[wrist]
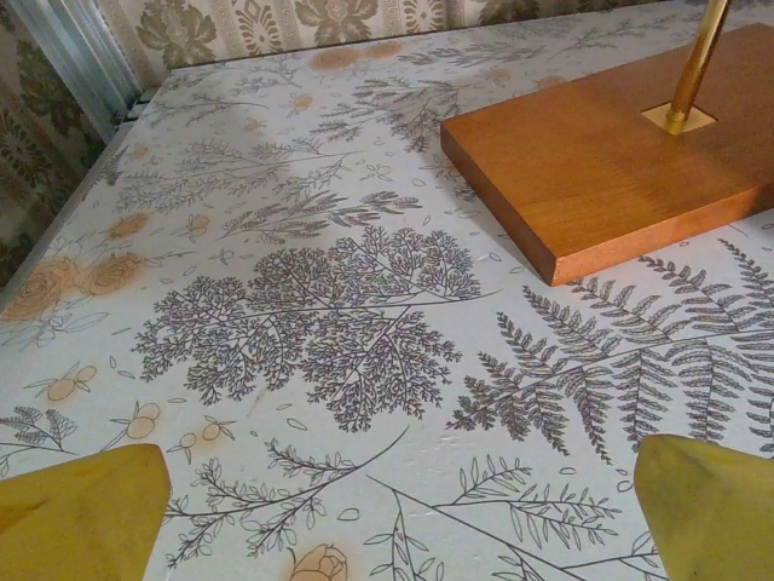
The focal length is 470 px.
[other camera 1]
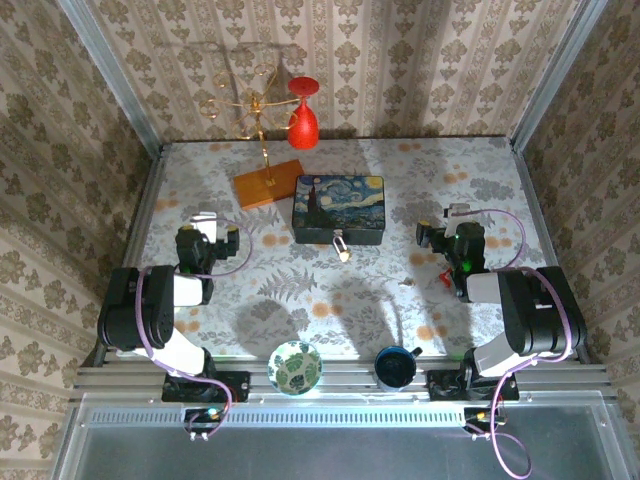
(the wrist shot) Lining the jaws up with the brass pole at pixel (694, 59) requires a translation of 5.4 inches right and 2.9 inches up.
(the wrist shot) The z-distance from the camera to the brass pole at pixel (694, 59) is 8.4 inches.
